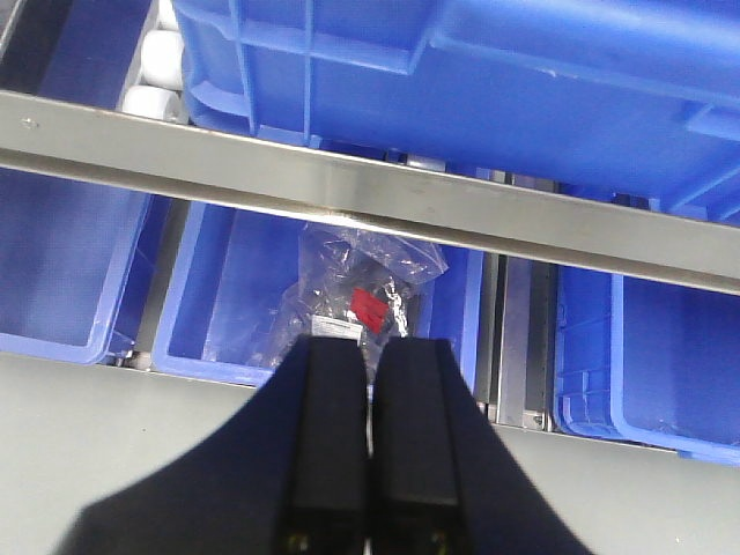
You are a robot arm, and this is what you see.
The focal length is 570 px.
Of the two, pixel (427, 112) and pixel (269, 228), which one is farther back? Pixel (269, 228).
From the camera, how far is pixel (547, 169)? 12.2 inches.
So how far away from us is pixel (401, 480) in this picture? 3.1 inches.
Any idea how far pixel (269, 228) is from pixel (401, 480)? 32.8 inches.
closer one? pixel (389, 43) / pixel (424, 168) Pixel (389, 43).
